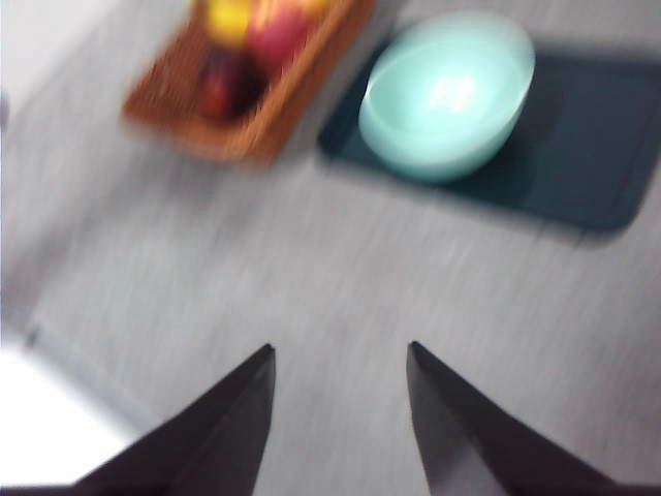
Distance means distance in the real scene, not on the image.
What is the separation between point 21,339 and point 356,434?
0.36 meters

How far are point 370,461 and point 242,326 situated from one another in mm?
146

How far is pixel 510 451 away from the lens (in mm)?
73

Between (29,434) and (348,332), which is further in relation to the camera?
(29,434)

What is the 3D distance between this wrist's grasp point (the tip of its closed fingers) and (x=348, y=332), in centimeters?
22.1

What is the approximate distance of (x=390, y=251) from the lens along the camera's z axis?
0.36 metres

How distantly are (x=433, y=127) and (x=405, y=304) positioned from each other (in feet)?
0.53

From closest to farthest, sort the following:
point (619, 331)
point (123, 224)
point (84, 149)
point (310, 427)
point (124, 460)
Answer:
point (124, 460) < point (619, 331) < point (310, 427) < point (123, 224) < point (84, 149)

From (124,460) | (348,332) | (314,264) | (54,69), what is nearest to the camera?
(124,460)

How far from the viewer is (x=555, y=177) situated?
34.0cm

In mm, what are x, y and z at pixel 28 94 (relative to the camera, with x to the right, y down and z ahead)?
(-478, -235, 718)

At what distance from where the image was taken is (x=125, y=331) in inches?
16.47

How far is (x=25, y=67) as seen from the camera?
705 mm

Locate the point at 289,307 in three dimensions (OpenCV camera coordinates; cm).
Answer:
(-3.9, 4.8, 36.9)

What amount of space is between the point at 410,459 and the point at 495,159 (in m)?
0.23

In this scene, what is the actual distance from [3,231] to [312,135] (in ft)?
1.32

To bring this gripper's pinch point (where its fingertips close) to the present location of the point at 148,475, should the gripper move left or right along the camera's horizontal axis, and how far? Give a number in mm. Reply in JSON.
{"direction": "left", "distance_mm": 29}

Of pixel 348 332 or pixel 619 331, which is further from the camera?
pixel 348 332

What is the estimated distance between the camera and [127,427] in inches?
14.56

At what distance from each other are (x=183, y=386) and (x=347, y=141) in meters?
0.25

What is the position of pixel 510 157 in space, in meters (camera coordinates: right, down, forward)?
(0.133, -0.069, 0.361)

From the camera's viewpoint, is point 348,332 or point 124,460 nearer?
point 124,460

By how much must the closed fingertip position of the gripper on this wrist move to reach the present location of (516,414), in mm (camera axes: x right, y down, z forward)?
(105, 71, 156)

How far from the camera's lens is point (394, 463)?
0.29 metres

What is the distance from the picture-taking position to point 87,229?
50.6cm

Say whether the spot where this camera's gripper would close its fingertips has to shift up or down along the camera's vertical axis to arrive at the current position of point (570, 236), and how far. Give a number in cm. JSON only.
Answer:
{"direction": "up", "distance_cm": 3.7}

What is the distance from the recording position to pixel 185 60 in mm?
513
